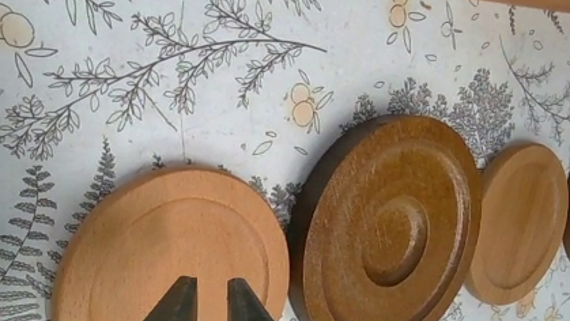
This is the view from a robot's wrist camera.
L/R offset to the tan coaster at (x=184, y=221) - Left: 0.3 inches.
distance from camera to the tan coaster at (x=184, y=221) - 7.0 inches.
